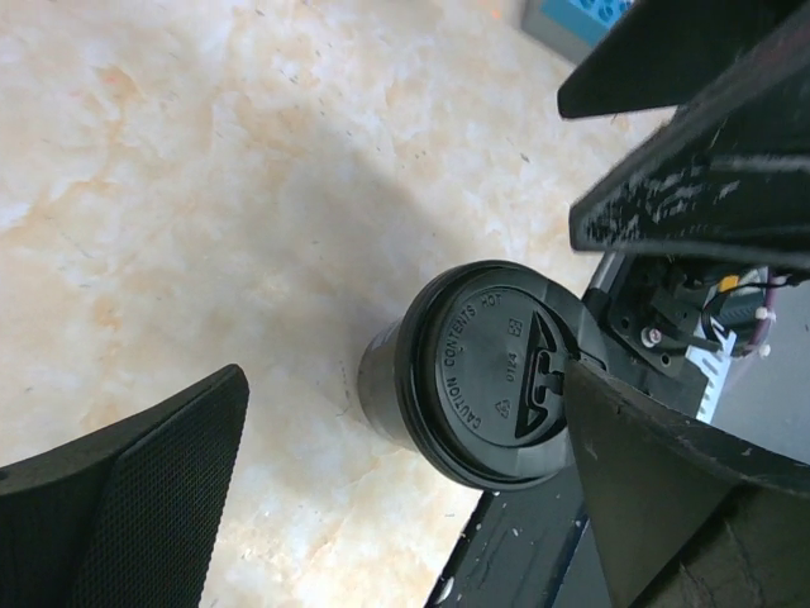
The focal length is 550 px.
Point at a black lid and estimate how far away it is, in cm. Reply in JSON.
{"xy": [491, 322], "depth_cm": 20.5}
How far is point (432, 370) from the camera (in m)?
0.191
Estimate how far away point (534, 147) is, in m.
0.368
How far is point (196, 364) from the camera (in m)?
0.254
